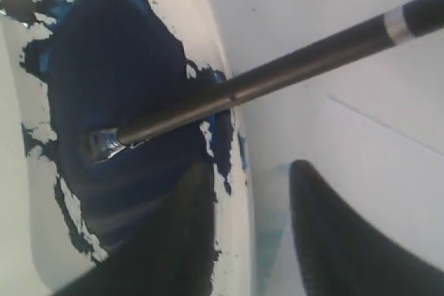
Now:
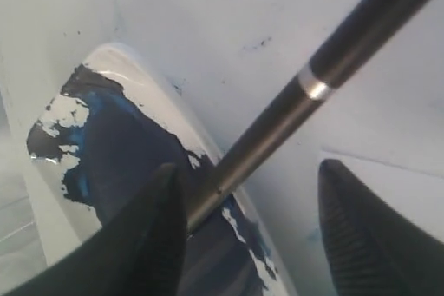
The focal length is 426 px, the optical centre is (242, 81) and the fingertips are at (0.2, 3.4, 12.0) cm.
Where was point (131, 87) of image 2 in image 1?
out of view
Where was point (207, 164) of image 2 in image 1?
[208, 79]
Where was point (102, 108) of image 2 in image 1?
out of view
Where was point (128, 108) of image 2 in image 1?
[137, 0]
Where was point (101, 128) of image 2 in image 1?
[94, 11]
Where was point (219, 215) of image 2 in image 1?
[196, 127]
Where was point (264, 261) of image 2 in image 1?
[226, 177]
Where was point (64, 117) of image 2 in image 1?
out of view
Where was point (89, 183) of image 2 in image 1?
[52, 60]
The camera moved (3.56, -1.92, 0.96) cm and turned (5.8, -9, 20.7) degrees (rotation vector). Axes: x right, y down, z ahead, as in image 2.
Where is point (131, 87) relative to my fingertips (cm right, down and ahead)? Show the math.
In image 1: out of view, so can't triangulate
Depth by eye: about 22.2 cm
Right of the camera = (x - centre x) * depth / focal length = (131 - 242) * 22.2 / 426 = -5.8 cm
Down from the camera = (y - centre y) * depth / focal length = (87 - 81) * 22.2 / 426 = 0.3 cm
From the fingertips = (right, down, depth) - fingertips = (-5.8, 0.3, 22.2) - (0.2, 3.4, 12.0) = (-6.0, -3.1, 10.2) cm
If I closed now, would that point be between the fingertips? no
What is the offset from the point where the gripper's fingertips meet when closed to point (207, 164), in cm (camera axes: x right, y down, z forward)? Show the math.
In image 1: (208, 79)
Lens distortion: small
Without the rotation = (208, 79) rotated by (-5.8, 9, -20.7) degrees = (283, 122)
Parallax in x = 283 - 207 = 76 px
Pixels from centre = 283 - 242 = 41 px
Depth = (focal length * move right - pixels from centre * move ahead) / parallax = (426 * 3.56 - 41 * 0.96) / 76 = (1516.56 - 39.36) / 76 = 1477.2 / 76 = 19.4 cm
Right of the camera = (x - centre x) * depth / focal length = (207 - 242) * 19.4 / 426 = -1.6 cm
Down from the camera = (y - centre y) * depth / focal length = (164 - 81) * 19.4 / 426 = 3.8 cm
From the fingertips = (right, down, depth) - fingertips = (-1.6, 3.8, 19.4) - (0.2, 3.4, 12.0) = (-1.8, 0.4, 7.4) cm
If I closed now, would that point be between the fingertips? no
